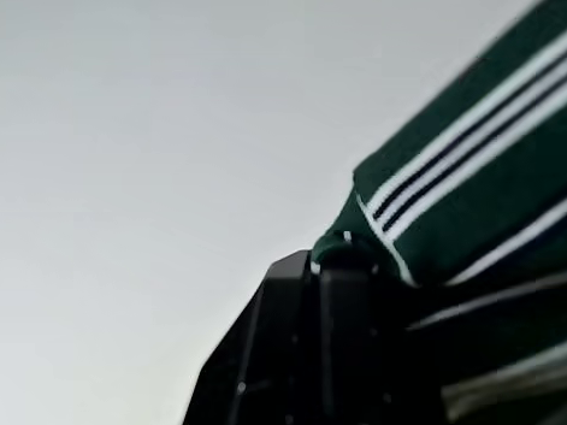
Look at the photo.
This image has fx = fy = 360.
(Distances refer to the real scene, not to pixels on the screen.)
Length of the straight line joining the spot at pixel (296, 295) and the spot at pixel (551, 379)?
~7.2 cm
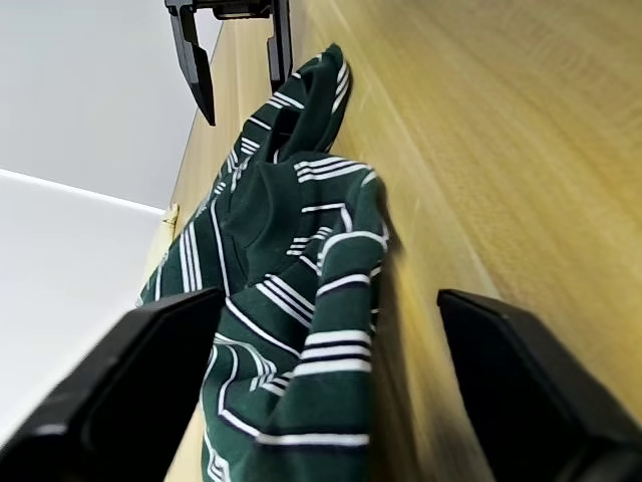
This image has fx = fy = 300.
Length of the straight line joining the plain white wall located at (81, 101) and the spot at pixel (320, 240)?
~83.4 cm
